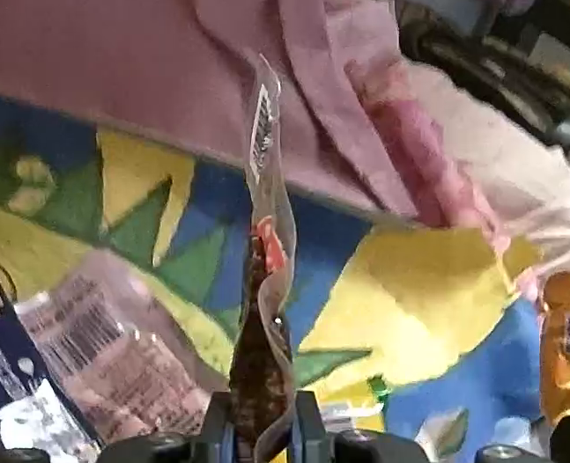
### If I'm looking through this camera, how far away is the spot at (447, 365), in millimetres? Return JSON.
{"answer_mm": 304}

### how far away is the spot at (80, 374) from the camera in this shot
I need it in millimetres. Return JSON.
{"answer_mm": 223}

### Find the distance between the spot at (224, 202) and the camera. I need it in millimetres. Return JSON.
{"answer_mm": 334}

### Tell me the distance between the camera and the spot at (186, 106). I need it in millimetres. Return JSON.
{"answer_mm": 433}

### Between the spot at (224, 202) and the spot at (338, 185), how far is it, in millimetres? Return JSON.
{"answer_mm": 110}

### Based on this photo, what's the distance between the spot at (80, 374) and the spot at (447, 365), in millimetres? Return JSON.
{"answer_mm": 172}

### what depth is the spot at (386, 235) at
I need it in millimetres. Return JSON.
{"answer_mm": 347}

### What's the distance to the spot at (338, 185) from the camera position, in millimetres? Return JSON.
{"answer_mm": 422}

